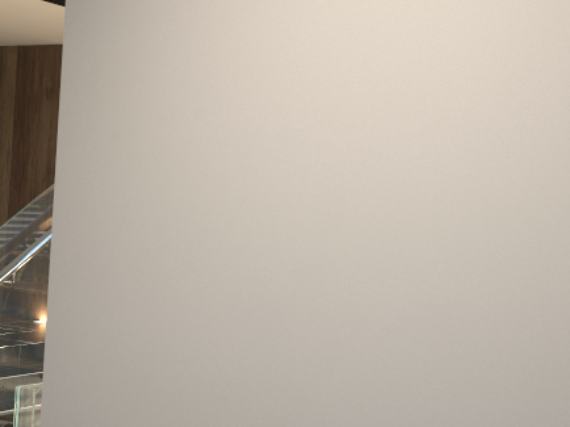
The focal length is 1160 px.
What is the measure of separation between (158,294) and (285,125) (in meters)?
0.30

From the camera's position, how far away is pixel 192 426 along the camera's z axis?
5.08 ft

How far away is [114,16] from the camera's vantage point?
162 cm

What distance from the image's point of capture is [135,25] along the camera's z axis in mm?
1607

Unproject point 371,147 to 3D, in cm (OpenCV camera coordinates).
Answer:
(11, -8, 144)

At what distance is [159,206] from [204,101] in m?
0.16

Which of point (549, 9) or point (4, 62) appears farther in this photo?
point (4, 62)

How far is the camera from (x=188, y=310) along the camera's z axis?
5.10ft

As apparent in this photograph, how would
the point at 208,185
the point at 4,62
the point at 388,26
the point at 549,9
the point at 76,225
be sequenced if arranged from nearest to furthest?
the point at 549,9
the point at 388,26
the point at 208,185
the point at 76,225
the point at 4,62

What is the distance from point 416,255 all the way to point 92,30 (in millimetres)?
580

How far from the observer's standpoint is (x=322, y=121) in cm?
147

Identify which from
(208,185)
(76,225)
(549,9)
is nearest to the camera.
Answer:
(549,9)

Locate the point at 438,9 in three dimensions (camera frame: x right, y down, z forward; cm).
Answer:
(18, -24, 140)

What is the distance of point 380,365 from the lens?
1.43 m

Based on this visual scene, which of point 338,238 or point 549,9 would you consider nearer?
point 549,9

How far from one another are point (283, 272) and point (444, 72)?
0.32m

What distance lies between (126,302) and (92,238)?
0.35 ft

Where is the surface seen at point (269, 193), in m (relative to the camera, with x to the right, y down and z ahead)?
(-0.02, -0.03, 1.50)

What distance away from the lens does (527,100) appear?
53.1 inches

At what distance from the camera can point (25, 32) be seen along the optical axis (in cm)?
1045

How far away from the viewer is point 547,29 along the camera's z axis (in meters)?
1.34

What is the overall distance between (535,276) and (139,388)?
57cm

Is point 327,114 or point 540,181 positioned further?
point 327,114
